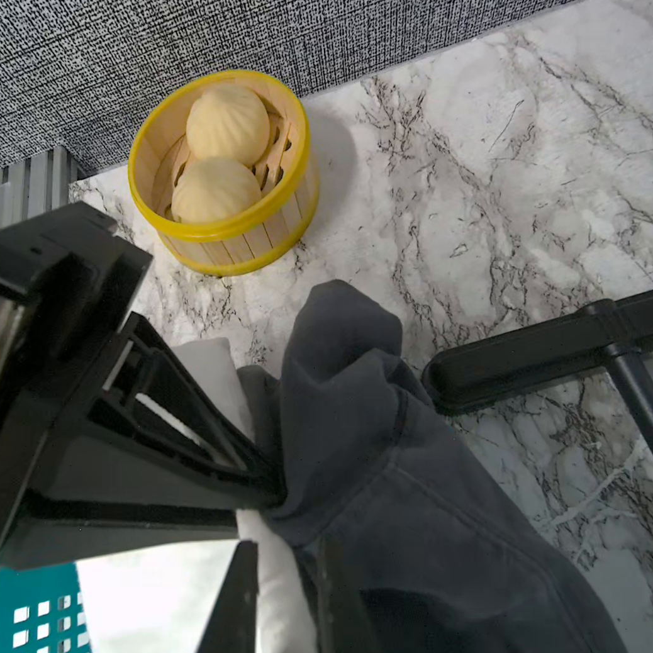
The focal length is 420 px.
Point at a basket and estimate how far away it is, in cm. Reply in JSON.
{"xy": [238, 244], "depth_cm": 34.3}
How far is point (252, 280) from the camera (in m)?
0.378
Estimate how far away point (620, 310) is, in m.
0.268
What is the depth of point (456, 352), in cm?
28.7
